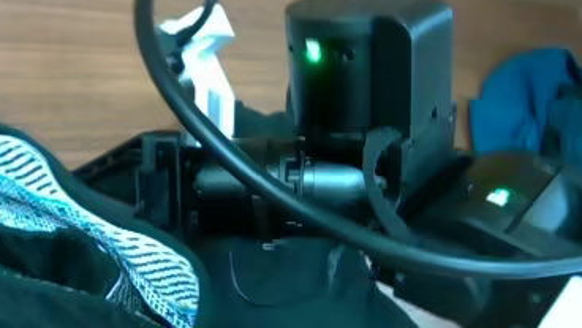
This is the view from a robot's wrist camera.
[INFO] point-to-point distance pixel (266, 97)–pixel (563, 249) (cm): 35
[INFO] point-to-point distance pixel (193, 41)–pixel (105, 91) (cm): 18
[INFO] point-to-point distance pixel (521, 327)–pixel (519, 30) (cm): 68
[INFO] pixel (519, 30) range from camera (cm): 80
